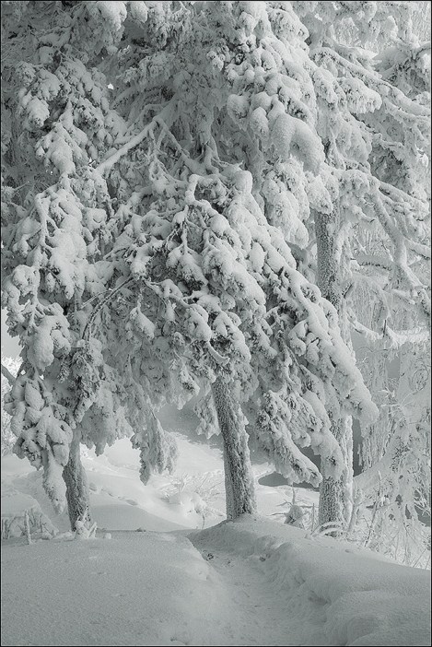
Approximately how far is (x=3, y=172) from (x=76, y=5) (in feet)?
5.75

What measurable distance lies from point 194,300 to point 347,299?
372 centimetres

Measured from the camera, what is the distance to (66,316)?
574 cm

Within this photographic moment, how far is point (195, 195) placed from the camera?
617 centimetres

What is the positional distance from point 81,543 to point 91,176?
399 centimetres

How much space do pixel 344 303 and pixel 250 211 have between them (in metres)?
3.00

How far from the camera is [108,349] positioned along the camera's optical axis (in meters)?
6.12

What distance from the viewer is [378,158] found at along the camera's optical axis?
837 centimetres

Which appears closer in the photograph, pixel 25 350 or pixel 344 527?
pixel 25 350

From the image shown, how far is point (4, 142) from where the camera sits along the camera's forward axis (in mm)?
6391

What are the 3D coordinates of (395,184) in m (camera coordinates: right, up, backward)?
(2.62, 2.03, -8.45)

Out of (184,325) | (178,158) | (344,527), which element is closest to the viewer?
(184,325)

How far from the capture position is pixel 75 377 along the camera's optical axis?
5.35 meters

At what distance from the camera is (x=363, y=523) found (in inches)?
481

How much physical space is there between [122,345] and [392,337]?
432 centimetres

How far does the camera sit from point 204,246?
5.44 metres

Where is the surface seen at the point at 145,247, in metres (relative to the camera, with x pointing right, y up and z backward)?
(-0.68, 0.74, -5.64)

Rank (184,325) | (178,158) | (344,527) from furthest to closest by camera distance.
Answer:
(344,527)
(178,158)
(184,325)

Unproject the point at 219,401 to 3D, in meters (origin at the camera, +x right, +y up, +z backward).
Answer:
(0.05, -0.97, -7.21)

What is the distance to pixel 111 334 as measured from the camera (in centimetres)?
601

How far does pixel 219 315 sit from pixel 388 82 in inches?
176

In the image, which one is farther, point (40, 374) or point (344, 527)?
point (344, 527)

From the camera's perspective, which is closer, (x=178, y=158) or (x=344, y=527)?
(x=178, y=158)
